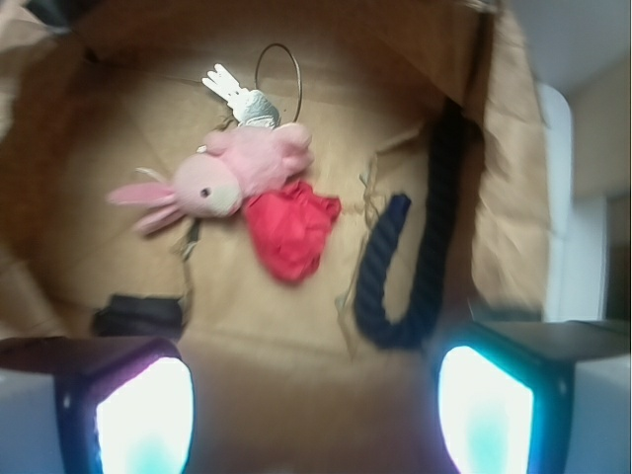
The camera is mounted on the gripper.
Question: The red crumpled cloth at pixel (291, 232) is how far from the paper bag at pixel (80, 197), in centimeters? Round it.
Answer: Around 14 centimeters.

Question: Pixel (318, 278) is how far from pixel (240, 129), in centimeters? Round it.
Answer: Around 10 centimeters.

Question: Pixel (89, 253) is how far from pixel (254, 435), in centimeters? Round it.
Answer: Around 16 centimeters.

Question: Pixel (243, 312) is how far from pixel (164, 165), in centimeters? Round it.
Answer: Around 11 centimeters.

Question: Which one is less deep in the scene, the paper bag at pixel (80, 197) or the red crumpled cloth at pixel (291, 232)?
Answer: That's the red crumpled cloth.

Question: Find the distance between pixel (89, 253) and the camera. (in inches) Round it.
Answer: Around 8 inches.

